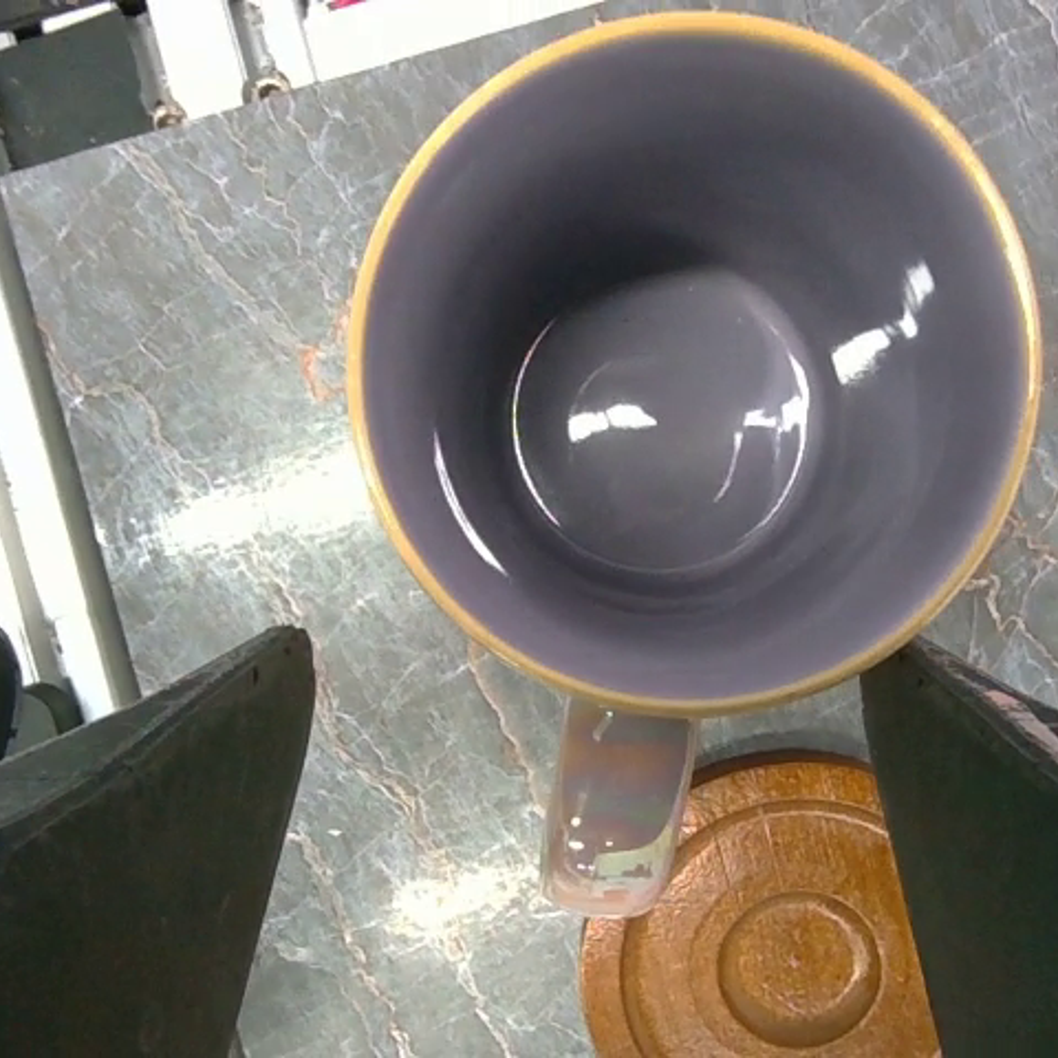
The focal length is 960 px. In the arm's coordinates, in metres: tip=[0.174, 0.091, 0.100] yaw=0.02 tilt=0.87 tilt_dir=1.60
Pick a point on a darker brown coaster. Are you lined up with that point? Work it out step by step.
Darker brown coaster: pixel (761, 968)
Going straight down, the gripper lands at: (580, 650)
Error right in the image ≈ 0.042 m
Error up in the image ≈ -0.094 m
Image right, in the arm's axes = (cos(yaw), sin(yaw)) = (cos(0.02), sin(0.02)) = (1.000, 0.020)
Image up, in the arm's axes = (-sin(yaw), cos(yaw)) = (-0.020, 1.000)
Move = error right × image right + error up × image up = 0.042 × (1.000, 0.020) + (-0.094) × (-0.020, 1.000) = (0.044, -0.093) m
Target = tip + move = (0.174, 0.091) + (0.044, -0.093) = (0.218, -0.002) m
Length of the move = √(0.044² + (-0.093)²) = 0.103 m
Lined up (within 0.02 m)? 0.103 ≥ 0.02, so no
